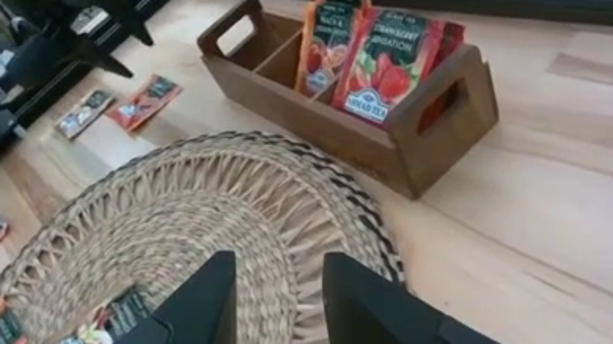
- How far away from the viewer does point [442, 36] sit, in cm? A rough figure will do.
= 30
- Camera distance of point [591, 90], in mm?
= 325
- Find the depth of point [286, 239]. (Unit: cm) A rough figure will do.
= 33
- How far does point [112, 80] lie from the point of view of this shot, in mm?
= 634
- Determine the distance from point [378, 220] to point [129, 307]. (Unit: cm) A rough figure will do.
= 18
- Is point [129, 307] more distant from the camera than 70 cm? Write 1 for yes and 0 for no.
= 0
